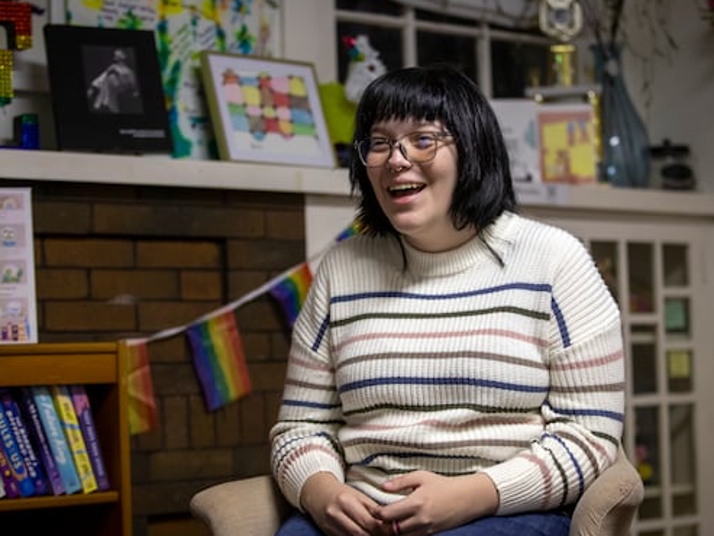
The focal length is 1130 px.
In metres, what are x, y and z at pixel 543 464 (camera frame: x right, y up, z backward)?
(0.28, -0.29, -1.67)

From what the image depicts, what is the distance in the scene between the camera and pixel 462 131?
5.82 ft

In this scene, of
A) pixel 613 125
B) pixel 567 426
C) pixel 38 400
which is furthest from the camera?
pixel 613 125

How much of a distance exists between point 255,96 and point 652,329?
142 cm

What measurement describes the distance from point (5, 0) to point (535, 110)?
4.78 feet

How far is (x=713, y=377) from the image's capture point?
3473 mm

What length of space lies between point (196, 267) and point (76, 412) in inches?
23.5

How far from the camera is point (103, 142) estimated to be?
2.57 metres

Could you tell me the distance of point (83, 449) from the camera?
2212mm

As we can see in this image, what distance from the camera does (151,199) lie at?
8.56 feet

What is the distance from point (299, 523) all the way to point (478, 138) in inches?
26.2

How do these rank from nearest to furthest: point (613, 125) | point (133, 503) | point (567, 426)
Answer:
point (567, 426) → point (133, 503) → point (613, 125)

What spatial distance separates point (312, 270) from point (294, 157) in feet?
0.93

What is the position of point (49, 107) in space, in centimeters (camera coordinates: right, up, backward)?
(-73, 38, -270)

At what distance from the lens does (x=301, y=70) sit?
2.94 m

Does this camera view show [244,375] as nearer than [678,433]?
Yes

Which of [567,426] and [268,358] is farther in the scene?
[268,358]

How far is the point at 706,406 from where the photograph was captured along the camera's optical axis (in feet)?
11.3

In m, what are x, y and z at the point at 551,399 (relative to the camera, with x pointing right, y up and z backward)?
(0.30, -0.20, -1.74)

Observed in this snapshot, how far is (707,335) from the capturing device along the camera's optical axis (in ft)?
11.4

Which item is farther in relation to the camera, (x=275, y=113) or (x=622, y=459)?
(x=275, y=113)

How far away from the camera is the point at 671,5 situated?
3526mm

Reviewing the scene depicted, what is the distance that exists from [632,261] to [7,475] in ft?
6.51
